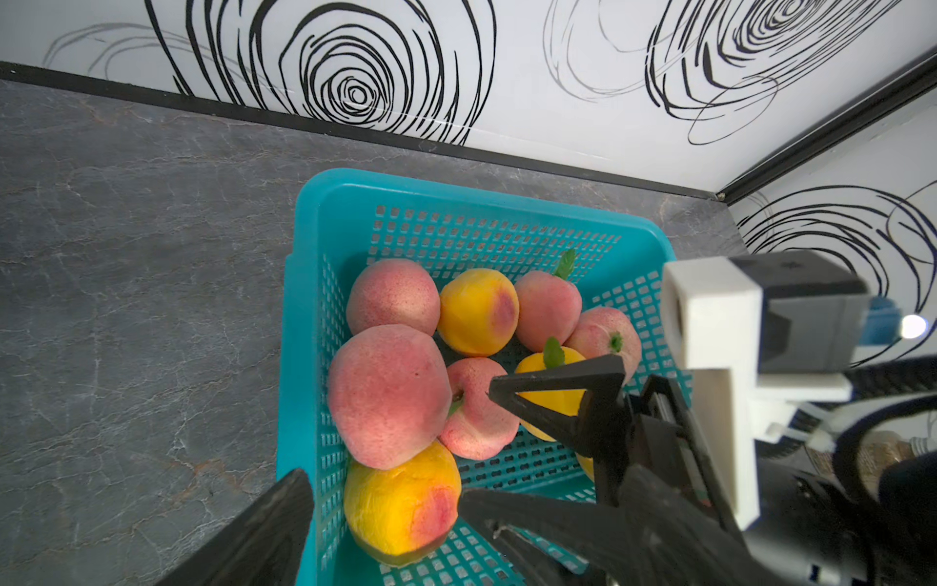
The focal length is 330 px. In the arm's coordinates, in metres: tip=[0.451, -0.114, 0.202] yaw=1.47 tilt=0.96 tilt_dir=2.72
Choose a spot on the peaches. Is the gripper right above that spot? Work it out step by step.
Peaches: pixel (476, 312)
Spot straight below the gripper: (388, 469)
Error right in the image ≈ 0.065 m
Error up in the image ≈ 0.103 m
Image right, in the arm's axes = (cos(yaw), sin(yaw)) = (cos(1.47), sin(1.47)) = (0.101, 0.995)
Image up, in the arm's axes = (-sin(yaw), cos(yaw)) = (-0.995, 0.101)
Move = error right · image right + error up · image up = 0.065 · (0.101, 0.995) + 0.103 · (-0.995, 0.101) = (-0.096, 0.075) m
Target = tip + move = (0.451, -0.114) + (-0.096, 0.075) = (0.355, -0.039) m
Length of the move = √((-0.096)² + 0.075²) = 0.122 m
Lined up (within 0.02 m)? 0.122 ≥ 0.02, so no
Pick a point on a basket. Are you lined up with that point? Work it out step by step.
Basket: pixel (456, 202)
Spot straight below the gripper: (388, 469)
Error right in the image ≈ 0.034 m
Error up in the image ≈ 0.171 m
Image right, in the arm's axes = (cos(yaw), sin(yaw)) = (cos(1.47), sin(1.47)) = (0.101, 0.995)
Image up, in the arm's axes = (-sin(yaw), cos(yaw)) = (-0.995, 0.101)
Move = error right · image right + error up · image up = 0.034 · (0.101, 0.995) + 0.171 · (-0.995, 0.101) = (-0.167, 0.051) m
Target = tip + move = (0.451, -0.114) + (-0.167, 0.051) = (0.284, -0.063) m
Length of the move = √((-0.167)² + 0.051²) = 0.175 m
Lined up (within 0.02 m)? 0.175 ≥ 0.02, so no
